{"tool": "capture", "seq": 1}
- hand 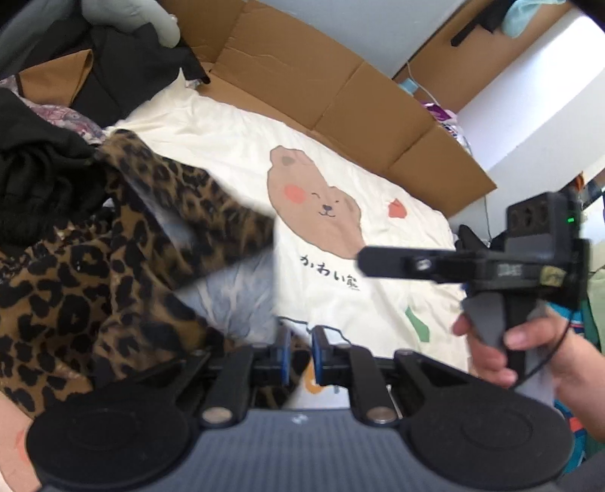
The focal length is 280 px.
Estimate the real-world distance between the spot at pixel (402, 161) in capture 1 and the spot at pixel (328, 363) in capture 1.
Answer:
My estimate is 62.8 centimeters.
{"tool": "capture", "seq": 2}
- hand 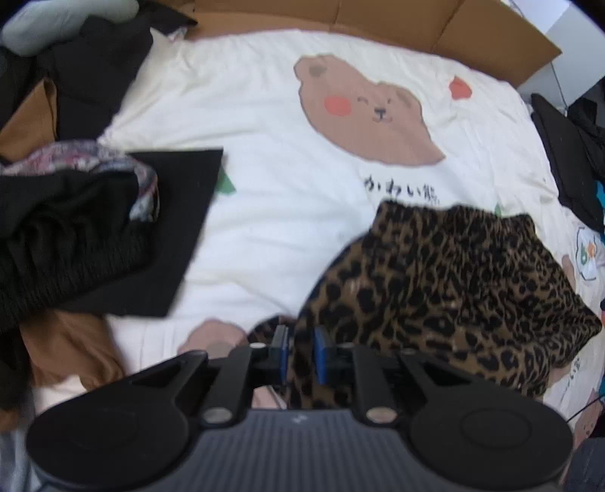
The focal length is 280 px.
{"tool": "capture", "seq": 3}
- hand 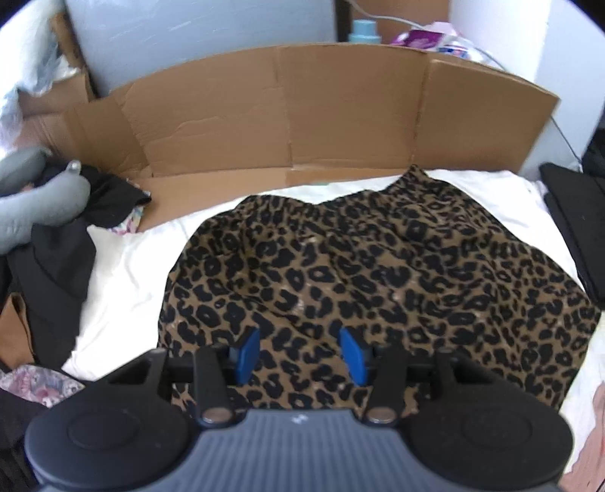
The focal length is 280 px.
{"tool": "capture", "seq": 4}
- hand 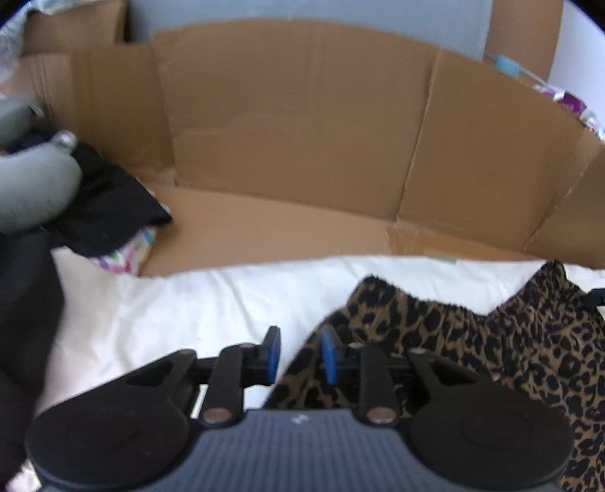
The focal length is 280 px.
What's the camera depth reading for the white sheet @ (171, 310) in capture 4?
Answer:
Maybe 20.6 centimeters.
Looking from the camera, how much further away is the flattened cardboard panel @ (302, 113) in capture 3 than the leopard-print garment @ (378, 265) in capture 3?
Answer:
Just about 8.7 centimeters.
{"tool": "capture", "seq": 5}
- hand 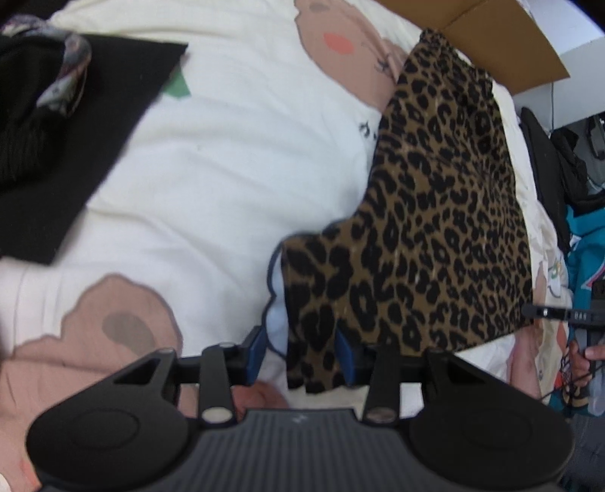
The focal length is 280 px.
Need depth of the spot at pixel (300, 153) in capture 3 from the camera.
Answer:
Maybe 44.9 centimeters.
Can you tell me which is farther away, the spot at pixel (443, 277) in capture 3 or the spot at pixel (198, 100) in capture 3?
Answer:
My answer is the spot at pixel (198, 100) in capture 3.
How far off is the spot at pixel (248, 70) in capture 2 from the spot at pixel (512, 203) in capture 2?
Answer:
They're about 43.1 centimeters apart.
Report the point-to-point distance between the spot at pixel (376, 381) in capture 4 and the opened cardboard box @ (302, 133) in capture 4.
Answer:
26.8 centimeters or so.
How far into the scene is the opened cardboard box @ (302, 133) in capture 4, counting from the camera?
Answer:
It's 27.6 centimeters away.
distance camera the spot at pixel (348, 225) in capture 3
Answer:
I'd estimate 33.1 centimeters.
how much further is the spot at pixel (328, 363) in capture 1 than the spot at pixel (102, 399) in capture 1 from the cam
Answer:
Something like 4.3 centimeters.
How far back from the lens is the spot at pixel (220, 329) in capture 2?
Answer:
I'd say 24.7 centimeters.
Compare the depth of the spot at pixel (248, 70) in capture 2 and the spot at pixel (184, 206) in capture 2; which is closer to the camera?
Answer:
The spot at pixel (184, 206) in capture 2.
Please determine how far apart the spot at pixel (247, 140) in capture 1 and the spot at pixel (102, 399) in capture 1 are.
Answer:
It comes to 45.0 centimeters.
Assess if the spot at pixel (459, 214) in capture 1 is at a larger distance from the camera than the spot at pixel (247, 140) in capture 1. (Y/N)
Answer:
Y.
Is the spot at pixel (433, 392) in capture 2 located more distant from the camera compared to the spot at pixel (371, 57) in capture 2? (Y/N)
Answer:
N.
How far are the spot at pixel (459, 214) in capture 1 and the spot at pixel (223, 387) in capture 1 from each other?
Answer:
77.3 centimeters
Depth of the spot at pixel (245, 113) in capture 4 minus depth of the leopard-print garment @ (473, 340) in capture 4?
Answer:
It's 8.7 centimeters deeper.
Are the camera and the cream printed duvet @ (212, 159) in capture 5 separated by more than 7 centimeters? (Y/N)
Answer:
Y.
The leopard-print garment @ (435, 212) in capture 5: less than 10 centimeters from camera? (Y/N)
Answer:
N.
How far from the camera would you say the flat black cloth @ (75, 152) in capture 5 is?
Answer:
Close to 11.2 centimeters.
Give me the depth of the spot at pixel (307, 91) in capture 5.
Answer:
It's roughly 18.6 centimeters from the lens.
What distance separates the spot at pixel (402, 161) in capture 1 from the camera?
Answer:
The depth is 60.5 centimeters.
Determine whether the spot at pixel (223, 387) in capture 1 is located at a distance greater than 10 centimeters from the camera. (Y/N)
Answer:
N.
